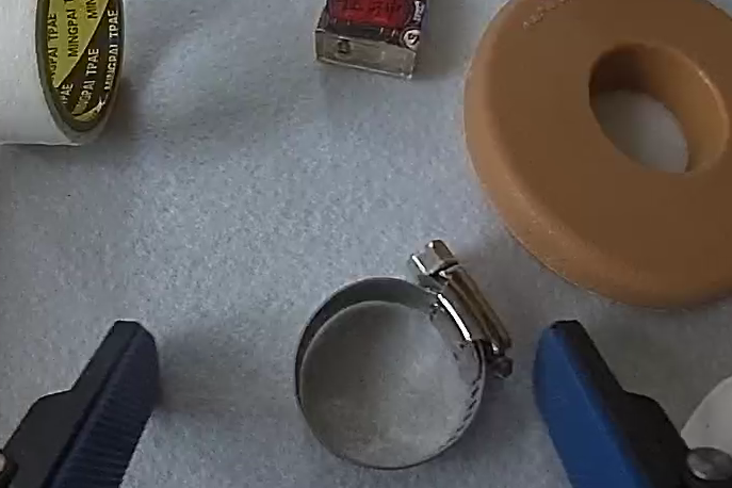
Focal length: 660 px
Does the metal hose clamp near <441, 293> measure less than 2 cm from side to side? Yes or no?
No.

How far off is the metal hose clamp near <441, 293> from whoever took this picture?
Around 12.0 cm.

